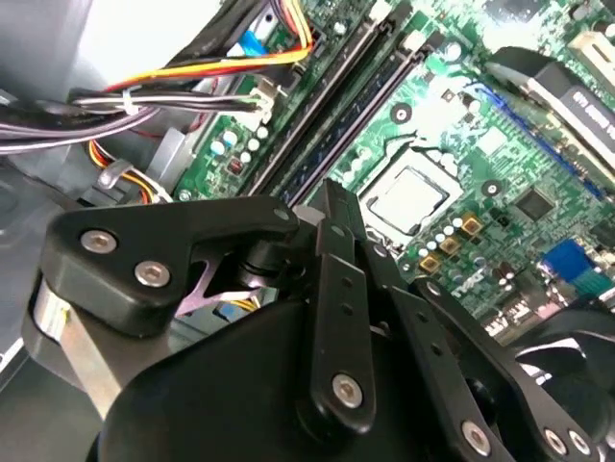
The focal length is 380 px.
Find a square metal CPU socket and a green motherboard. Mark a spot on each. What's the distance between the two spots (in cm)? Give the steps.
Square metal CPU socket: pixel (413, 192), depth ≈ 22.8 cm
Green motherboard: pixel (509, 192), depth ≈ 23.2 cm
Gap in the image plane ≈ 6.0 cm
Depth gap = 23.2 − 22.8 = 0.4 cm
Distance = √(gap in the image plane² + depth gap²) = √(6.0² + 0.4²) = 6.0 cm
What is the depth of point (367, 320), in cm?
8.5
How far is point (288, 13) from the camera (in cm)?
15.2
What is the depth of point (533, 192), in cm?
22.9
